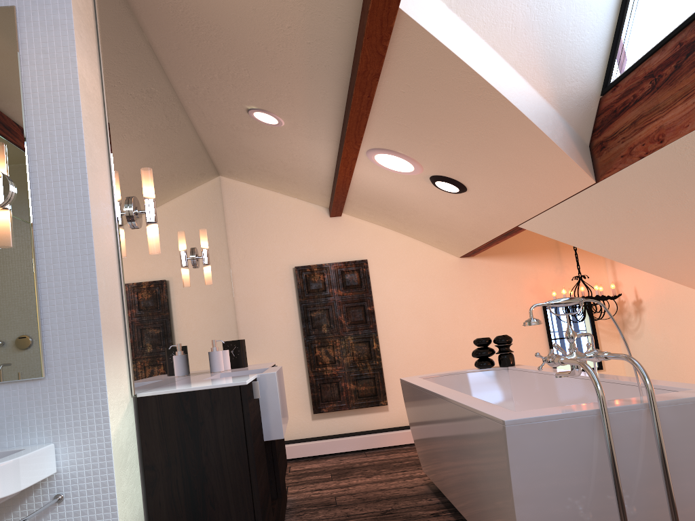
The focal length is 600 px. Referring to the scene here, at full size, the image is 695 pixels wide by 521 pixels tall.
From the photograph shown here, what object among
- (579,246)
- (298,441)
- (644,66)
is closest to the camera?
(644,66)

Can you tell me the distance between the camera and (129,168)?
2.28 metres

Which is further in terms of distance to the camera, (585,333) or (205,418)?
(585,333)

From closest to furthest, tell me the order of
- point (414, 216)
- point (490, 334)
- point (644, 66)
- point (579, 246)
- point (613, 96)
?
point (644, 66) → point (613, 96) → point (579, 246) → point (414, 216) → point (490, 334)

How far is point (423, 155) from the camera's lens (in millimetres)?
3375

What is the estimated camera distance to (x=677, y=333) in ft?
15.1

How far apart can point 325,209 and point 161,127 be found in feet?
8.25

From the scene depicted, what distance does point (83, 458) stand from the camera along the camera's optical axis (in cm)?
175

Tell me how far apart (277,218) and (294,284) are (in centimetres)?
62

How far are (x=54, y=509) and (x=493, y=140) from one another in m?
2.34

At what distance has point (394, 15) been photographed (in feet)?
6.89

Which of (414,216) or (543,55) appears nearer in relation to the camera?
(543,55)

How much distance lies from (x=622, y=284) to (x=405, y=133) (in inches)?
121

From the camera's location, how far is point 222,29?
2.67 meters

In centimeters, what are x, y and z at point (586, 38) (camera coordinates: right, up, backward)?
(102, 105, -256)

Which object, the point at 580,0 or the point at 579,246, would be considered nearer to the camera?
the point at 580,0

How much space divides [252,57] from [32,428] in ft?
6.29

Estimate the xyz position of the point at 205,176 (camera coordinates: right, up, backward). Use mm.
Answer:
(-1045, 802, -4442)

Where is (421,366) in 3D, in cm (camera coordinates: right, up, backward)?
(65, -72, -530)

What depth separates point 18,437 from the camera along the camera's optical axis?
1736 millimetres

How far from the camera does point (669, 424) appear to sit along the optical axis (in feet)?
6.20

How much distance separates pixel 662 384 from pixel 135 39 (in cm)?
263

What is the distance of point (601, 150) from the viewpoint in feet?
9.17
